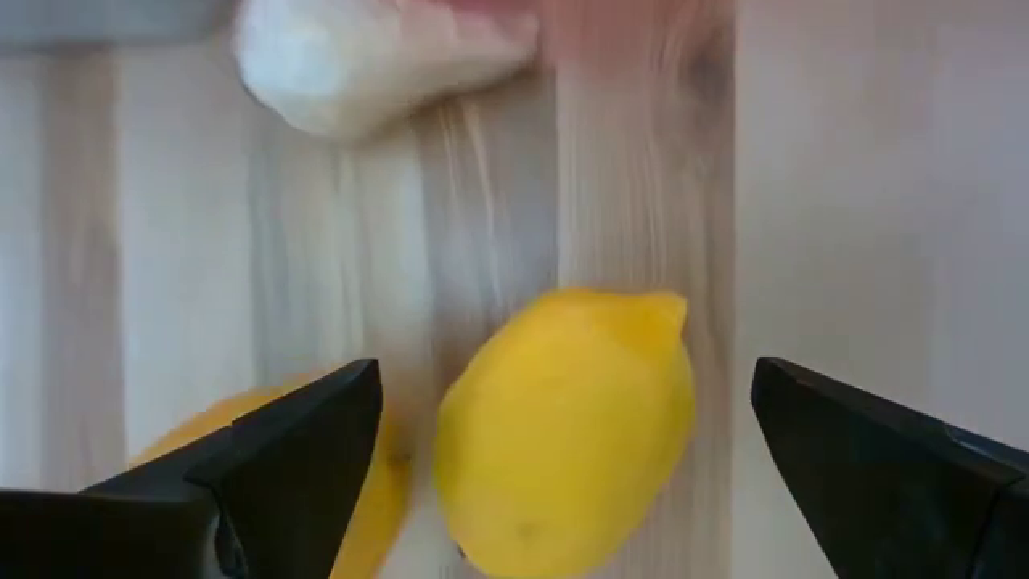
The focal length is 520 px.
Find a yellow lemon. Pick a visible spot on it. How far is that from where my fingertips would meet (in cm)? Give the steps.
Where the fingertips would meet: at (567, 386), depth: about 11.0 cm
Yellow lemon: at (566, 427), depth: about 10.0 cm
Forward = object depth - fingertip depth = 10.0 - 11.0 = -1.0 cm
Right of the fingertips: about -0.1 cm
Down from the fingertips: about 0.6 cm
Distance = sqrt(forward^2 + right^2 + down^2) = sqrt((-1.0)^2 + (-0.1)^2 + 0.6^2) = 1.2 cm
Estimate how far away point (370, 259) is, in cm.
14.0
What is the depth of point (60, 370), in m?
0.16
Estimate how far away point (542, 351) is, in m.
0.10
